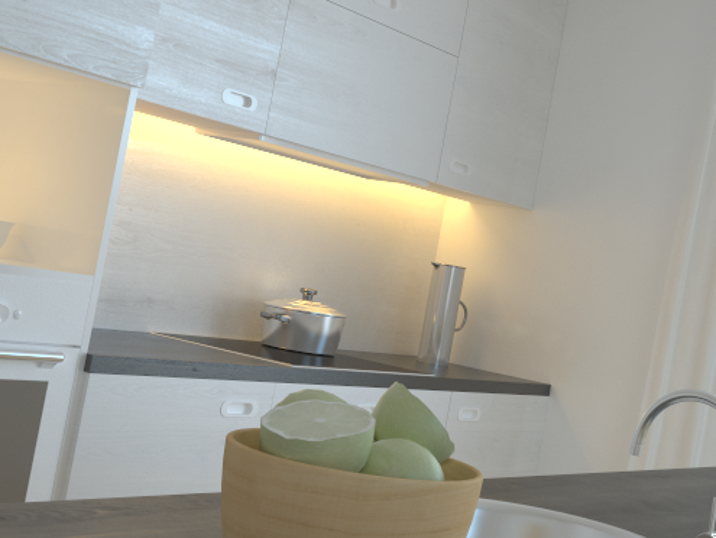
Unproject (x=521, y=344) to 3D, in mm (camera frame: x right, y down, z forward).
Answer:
(583, 272, 4557)

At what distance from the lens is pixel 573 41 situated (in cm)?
456

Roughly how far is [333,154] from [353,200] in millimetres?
700

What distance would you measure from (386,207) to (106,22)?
1.90m

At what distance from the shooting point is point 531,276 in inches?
180

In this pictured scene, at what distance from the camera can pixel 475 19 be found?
4.17 m

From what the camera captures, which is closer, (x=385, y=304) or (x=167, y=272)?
(x=167, y=272)

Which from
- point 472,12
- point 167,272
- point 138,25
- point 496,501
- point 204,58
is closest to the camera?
point 496,501

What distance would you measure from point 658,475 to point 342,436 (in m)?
1.57

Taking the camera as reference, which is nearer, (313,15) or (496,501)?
(496,501)

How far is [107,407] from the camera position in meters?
2.97

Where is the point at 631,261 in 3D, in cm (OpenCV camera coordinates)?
(93, -3, 431)

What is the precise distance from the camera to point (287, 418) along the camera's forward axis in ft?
3.22

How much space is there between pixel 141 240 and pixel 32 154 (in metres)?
0.69

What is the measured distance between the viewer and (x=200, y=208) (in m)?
3.90

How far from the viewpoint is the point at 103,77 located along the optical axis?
2.85m

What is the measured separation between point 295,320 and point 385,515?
3.02 metres

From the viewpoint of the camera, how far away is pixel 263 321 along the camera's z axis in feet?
13.2

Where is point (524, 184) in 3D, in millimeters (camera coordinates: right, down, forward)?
(592, -301, 4530)

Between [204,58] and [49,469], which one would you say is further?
[204,58]

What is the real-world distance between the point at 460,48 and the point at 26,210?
1.62m

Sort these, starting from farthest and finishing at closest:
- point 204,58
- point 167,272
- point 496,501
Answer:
point 167,272 > point 204,58 > point 496,501

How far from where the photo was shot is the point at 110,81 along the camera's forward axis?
2872mm
